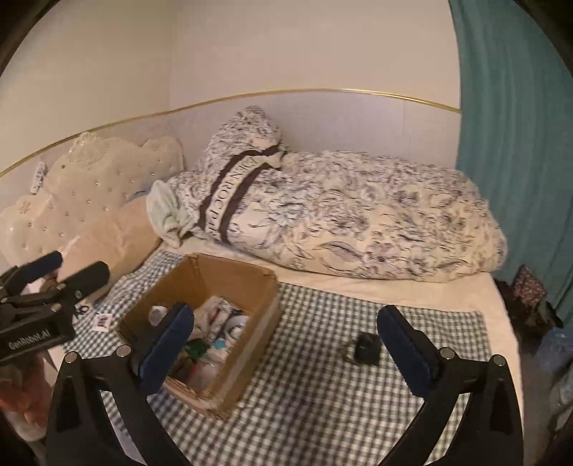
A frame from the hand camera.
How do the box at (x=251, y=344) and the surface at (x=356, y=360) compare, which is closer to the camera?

box at (x=251, y=344)

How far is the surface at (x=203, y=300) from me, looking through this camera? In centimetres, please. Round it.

53

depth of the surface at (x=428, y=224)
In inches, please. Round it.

22

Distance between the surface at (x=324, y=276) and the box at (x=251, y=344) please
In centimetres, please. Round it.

35

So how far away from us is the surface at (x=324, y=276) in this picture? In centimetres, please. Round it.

62

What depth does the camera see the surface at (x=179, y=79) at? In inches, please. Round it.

50

